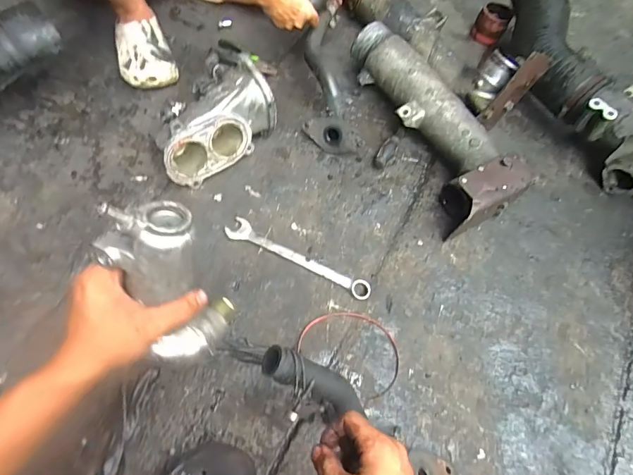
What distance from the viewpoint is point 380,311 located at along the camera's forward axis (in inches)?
26.08

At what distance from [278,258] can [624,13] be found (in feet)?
3.560

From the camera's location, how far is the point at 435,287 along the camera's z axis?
68.4cm

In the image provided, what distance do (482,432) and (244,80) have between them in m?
0.676

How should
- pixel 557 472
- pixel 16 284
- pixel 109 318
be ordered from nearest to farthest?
pixel 109 318 → pixel 557 472 → pixel 16 284

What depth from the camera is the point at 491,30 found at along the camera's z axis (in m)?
0.909

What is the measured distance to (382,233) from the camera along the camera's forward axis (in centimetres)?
72.7

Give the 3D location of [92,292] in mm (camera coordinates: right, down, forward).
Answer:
(-182, 45, 330)

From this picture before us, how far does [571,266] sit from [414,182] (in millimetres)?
310

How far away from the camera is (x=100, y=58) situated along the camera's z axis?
2.812ft

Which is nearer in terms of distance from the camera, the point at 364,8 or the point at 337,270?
the point at 337,270

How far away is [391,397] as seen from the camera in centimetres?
60.5

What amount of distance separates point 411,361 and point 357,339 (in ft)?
0.290

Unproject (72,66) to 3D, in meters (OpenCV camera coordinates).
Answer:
(-0.512, -0.358, 0.850)

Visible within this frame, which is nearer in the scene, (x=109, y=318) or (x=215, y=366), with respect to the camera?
(x=109, y=318)

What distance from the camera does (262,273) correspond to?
0.678 metres

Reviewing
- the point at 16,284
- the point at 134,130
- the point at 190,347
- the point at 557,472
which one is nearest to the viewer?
the point at 190,347

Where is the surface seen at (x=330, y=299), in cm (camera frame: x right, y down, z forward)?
(2.4, 10.3, 66.7)

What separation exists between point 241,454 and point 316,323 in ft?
0.703

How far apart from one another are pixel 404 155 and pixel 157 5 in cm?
67.5

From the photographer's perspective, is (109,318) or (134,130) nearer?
(109,318)

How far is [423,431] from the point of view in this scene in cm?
58.6

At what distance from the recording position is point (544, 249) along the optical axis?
2.350ft
